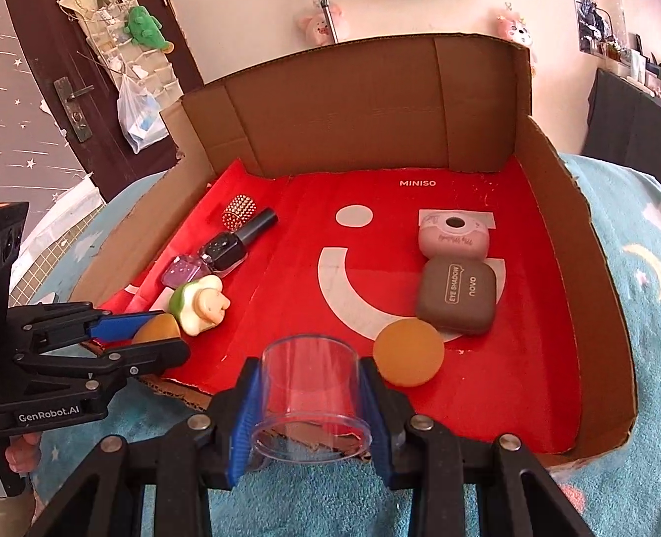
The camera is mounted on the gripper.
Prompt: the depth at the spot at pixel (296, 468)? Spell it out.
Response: Thirteen centimetres

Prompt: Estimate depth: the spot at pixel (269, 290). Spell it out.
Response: Twenty-two centimetres

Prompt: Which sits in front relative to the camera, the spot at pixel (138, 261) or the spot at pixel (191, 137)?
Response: The spot at pixel (138, 261)

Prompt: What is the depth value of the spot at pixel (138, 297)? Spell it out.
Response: Twenty-two centimetres

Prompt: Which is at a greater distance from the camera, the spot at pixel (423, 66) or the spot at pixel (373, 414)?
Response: The spot at pixel (423, 66)

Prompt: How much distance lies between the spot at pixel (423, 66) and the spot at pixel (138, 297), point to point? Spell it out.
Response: Thirty-one centimetres

